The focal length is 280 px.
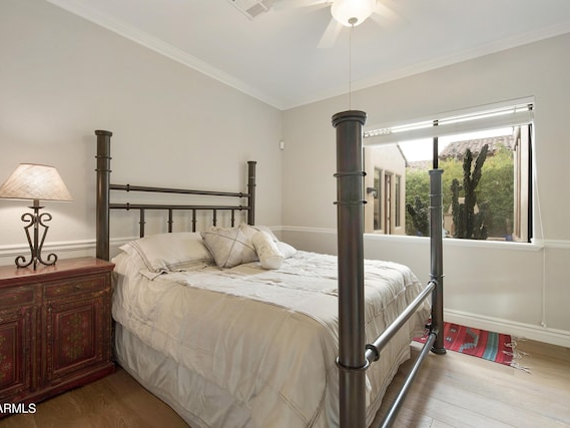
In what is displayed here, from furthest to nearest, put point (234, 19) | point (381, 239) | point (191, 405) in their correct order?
point (381, 239), point (234, 19), point (191, 405)

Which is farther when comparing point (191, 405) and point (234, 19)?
point (234, 19)

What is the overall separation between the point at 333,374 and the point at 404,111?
9.79 feet

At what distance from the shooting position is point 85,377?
1824mm

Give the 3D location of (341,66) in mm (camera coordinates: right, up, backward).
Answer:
(627, 1642, -3092)

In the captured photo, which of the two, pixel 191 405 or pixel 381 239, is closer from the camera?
pixel 191 405

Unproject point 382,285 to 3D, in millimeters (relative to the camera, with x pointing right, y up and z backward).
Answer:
(610, -445, -1740)

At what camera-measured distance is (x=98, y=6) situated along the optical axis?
219cm

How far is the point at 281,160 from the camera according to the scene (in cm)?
423

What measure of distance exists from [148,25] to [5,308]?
2.37m

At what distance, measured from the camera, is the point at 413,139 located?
10.2ft

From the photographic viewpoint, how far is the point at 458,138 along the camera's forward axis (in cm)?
306

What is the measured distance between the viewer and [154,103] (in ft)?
8.77

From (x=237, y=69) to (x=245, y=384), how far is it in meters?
3.12

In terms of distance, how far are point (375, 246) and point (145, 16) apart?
10.7ft

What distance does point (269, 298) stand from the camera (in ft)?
4.66

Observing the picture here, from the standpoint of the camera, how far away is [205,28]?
2.46 m

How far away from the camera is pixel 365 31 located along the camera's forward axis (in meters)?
2.48

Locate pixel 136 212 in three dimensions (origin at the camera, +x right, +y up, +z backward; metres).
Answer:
(-1.37, 0.01, -2.56)

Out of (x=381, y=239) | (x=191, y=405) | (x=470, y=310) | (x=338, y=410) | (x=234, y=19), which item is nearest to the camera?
(x=338, y=410)

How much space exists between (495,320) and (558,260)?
2.50ft

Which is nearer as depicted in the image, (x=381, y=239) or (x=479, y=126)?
(x=479, y=126)

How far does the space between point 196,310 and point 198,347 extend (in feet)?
0.61
